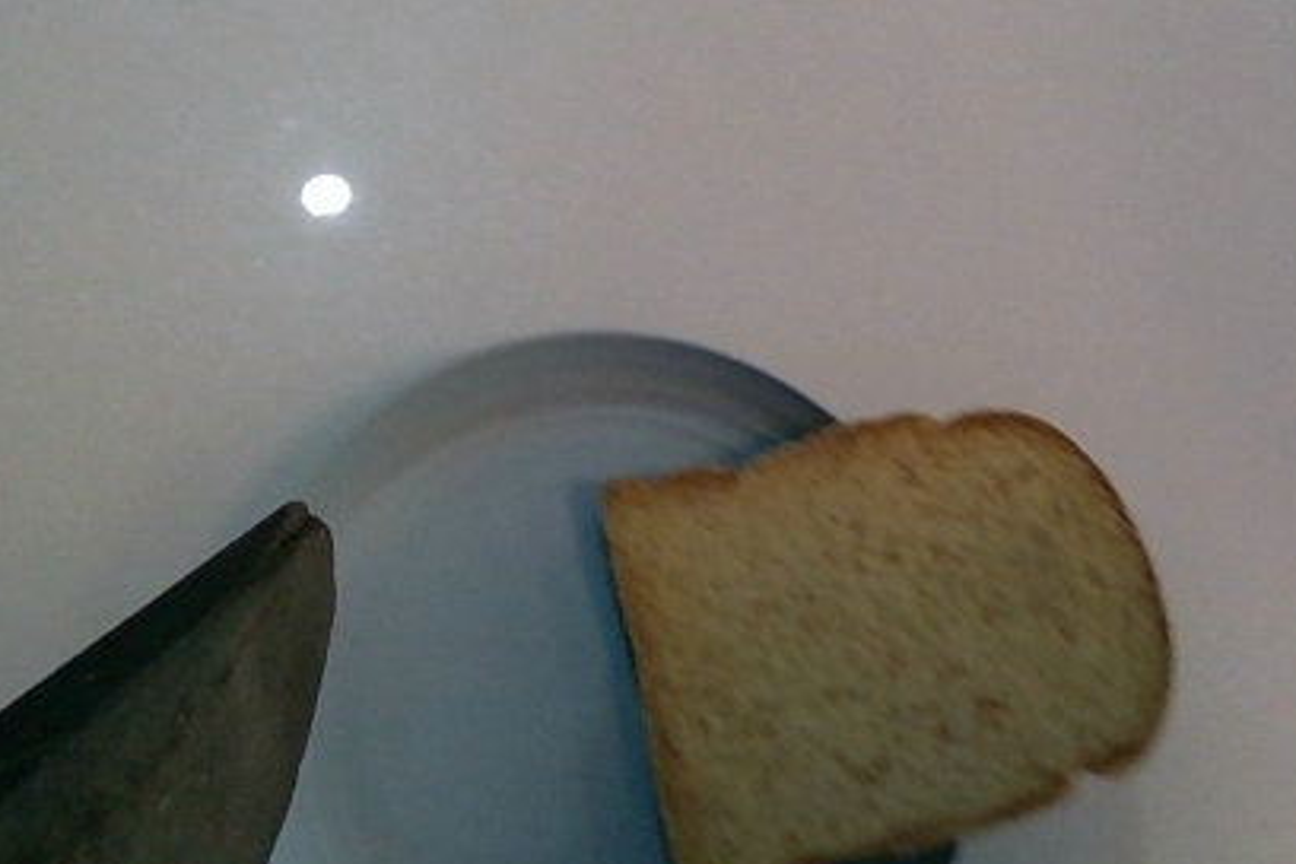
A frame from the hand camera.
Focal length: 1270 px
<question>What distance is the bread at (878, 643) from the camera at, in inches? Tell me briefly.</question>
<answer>The distance from the camera to the bread at (878, 643) is 12.8 in.</answer>
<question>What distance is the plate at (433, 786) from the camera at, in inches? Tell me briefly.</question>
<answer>The distance from the camera to the plate at (433, 786) is 12.7 in.</answer>
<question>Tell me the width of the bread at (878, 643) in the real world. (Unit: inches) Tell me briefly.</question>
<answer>Width-wise, the bread at (878, 643) comes in at 5.4 in.</answer>
